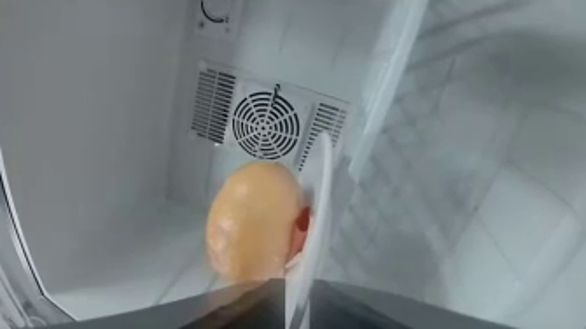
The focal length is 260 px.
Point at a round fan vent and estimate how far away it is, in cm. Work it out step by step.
Location: (265, 119)
Edge pixels: (250, 93), (281, 156)
Size in pixels = √((281 - 250)² + (156 - 93)²) = 70 px
Actual size ≈ 8.3 cm
Distance = focal length × actual size / size in pixels = 260 × 8.3 / 70 = 30.8 cm
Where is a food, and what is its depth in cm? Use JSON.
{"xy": [258, 214], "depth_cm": 15.7}
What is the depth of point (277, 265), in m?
0.158
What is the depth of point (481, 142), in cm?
26.3
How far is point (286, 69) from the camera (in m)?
0.285
